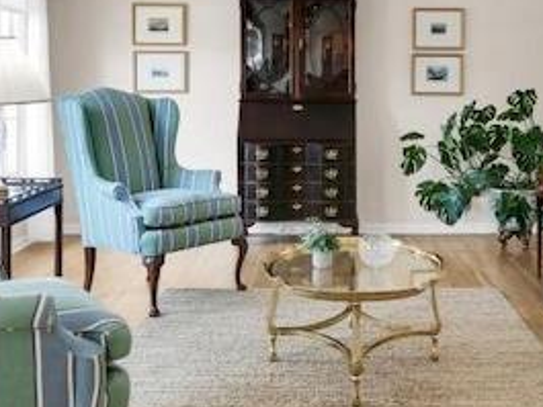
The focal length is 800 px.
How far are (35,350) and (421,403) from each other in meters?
1.52

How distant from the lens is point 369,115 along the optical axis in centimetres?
634

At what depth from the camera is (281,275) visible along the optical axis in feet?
11.3

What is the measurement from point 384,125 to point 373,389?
11.1ft

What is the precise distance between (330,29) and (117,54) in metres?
1.71

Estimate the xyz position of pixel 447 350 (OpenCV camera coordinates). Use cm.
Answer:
(80, 67, 367)

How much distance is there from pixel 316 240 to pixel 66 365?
1.48 metres

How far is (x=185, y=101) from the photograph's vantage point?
6.44m

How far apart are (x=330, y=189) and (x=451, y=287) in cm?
151

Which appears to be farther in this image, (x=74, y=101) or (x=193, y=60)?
(x=193, y=60)

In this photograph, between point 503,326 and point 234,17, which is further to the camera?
point 234,17

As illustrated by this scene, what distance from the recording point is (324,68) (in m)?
5.99

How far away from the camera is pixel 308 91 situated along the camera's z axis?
5985 millimetres

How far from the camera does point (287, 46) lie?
6.00 m

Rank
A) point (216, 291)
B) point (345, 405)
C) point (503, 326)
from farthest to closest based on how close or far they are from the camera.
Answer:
point (216, 291), point (503, 326), point (345, 405)

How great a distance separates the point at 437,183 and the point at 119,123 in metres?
2.37

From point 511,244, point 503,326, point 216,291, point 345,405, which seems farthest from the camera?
point 511,244

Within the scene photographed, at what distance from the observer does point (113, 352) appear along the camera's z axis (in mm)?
2296

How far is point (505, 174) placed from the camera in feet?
18.3

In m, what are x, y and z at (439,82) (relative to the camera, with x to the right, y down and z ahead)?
(1.34, -0.96, 6.25)

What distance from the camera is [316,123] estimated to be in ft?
19.7

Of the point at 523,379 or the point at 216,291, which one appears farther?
the point at 216,291

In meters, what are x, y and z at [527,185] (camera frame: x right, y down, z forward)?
(1.81, -0.12, 5.53)
